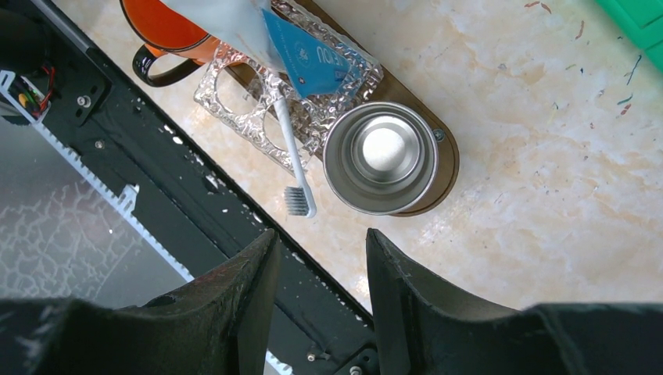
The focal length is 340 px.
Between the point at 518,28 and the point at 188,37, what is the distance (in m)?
0.275

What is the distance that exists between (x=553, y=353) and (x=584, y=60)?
0.345 m

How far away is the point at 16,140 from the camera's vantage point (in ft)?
1.375

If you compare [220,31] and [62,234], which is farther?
[62,234]

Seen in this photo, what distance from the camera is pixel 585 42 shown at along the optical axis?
28.4cm

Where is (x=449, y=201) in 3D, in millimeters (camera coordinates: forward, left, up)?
(333, -116, -12)

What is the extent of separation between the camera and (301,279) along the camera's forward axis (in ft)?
1.246

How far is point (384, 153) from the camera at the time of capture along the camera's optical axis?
0.311 meters

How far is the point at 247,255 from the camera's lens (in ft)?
0.354

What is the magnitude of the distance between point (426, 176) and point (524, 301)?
0.204 m

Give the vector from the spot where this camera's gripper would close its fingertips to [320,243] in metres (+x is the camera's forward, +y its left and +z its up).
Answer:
(0.220, 0.009, -0.038)

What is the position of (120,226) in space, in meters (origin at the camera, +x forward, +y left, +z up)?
(0.411, 0.259, -0.045)

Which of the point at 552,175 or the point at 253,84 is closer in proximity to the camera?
the point at 253,84

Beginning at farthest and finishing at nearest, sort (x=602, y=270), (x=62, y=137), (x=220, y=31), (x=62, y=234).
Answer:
1. (x=62, y=234)
2. (x=62, y=137)
3. (x=602, y=270)
4. (x=220, y=31)

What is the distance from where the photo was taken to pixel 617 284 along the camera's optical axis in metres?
0.317

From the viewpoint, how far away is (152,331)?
0.044 meters

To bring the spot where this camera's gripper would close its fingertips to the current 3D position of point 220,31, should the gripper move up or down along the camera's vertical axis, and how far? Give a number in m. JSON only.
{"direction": "up", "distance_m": 0.102}

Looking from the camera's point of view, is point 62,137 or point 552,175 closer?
point 552,175

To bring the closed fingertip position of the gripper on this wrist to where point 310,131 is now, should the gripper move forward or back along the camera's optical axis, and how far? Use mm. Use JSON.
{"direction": "forward", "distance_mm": 87}

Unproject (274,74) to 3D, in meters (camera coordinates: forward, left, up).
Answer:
(0.236, 0.040, 0.081)

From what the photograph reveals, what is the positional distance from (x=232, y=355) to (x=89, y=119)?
0.427 metres

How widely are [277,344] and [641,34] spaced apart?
0.444m

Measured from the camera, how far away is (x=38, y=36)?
368mm

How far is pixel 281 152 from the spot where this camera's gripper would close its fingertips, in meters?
0.111

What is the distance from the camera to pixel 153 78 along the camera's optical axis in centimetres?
27.7

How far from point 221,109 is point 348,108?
95mm

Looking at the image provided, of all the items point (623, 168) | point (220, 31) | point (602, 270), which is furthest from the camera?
point (602, 270)
